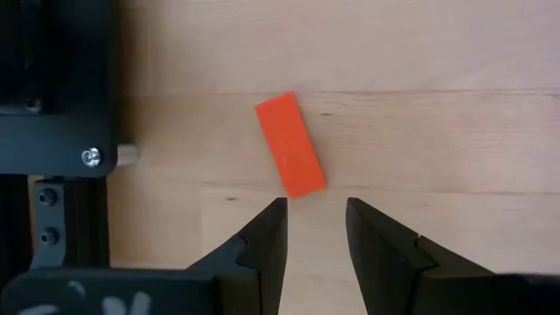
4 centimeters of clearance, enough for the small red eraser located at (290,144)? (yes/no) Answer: Yes
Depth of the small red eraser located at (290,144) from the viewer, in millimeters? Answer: Approx. 142 millimeters
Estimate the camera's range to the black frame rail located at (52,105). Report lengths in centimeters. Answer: Approx. 13.5 centimeters
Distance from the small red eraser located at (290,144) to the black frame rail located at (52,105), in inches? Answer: Approx. 4.6 inches
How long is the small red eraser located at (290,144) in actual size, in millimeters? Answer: Approx. 51 millimeters
